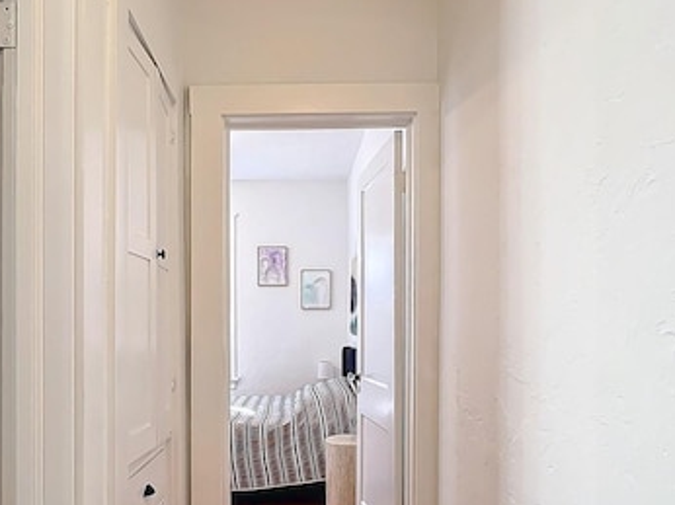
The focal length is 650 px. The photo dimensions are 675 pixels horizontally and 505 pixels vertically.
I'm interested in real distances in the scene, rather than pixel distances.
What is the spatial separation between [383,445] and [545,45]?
1.92 m

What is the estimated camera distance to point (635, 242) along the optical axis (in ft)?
3.71

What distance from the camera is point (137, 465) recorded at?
178 centimetres

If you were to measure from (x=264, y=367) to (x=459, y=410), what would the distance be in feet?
13.2

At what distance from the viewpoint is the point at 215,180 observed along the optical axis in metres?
2.51

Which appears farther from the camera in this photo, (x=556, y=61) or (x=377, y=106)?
(x=377, y=106)

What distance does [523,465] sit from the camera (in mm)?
1582

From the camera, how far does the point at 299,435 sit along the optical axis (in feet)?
13.7

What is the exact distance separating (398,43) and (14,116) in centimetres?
168

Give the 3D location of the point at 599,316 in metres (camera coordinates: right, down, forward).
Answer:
(0.49, 0.13, 1.24)

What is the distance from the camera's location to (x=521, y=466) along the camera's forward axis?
62.7 inches

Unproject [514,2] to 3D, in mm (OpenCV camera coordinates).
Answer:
(456, -641, 1790)

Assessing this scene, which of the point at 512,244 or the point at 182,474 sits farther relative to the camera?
the point at 182,474

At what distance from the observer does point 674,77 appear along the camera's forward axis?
3.43 ft

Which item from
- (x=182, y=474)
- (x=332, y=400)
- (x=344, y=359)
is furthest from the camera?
(x=344, y=359)

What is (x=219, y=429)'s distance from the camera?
244 cm

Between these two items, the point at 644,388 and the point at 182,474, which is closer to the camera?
the point at 644,388

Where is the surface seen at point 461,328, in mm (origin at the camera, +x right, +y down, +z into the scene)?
(409, 259, 2161)

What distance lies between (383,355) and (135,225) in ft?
4.75

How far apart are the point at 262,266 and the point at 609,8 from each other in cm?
501

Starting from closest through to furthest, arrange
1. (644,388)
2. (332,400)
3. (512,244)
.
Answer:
1. (644,388)
2. (512,244)
3. (332,400)

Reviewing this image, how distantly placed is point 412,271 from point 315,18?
1047 millimetres

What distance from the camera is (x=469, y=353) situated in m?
2.07
